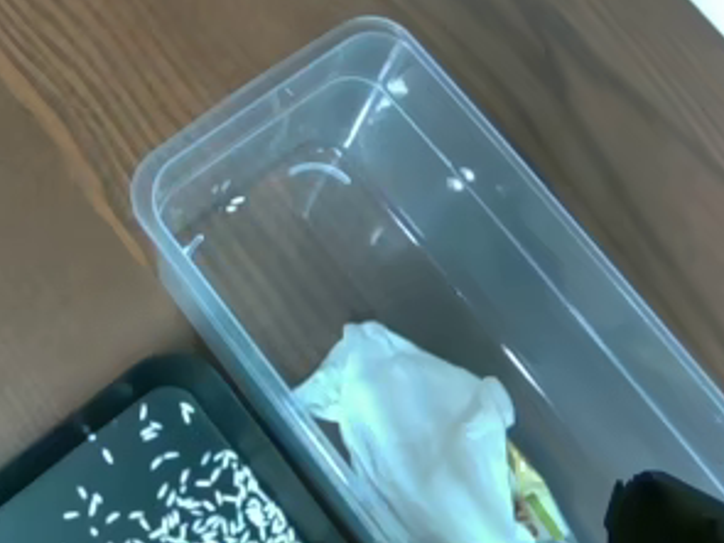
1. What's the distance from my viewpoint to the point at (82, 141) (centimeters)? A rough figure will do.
About 38 cm.
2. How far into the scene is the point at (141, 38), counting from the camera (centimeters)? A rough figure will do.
About 40 cm.
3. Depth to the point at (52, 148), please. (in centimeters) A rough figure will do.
About 37 cm.
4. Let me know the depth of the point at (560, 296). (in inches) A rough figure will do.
About 15 in.
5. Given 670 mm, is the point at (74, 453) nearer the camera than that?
Yes.
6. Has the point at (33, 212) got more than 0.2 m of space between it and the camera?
Yes.
